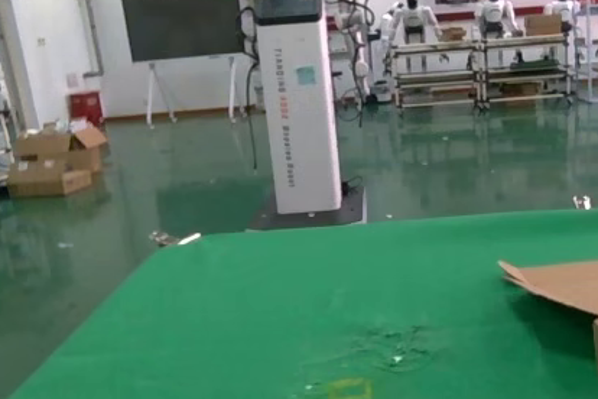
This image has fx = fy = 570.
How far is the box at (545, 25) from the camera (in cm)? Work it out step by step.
True size: about 38.6 cm
Endpoints: (525, 25), (562, 25)
Apparent size = 562 - 525 = 37 px
Distance = focal length * true size / apparent size = 570 * 38.6 / 37 = 594.6 cm
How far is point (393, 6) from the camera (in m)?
6.862
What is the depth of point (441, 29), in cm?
620.8
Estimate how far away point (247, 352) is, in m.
0.594
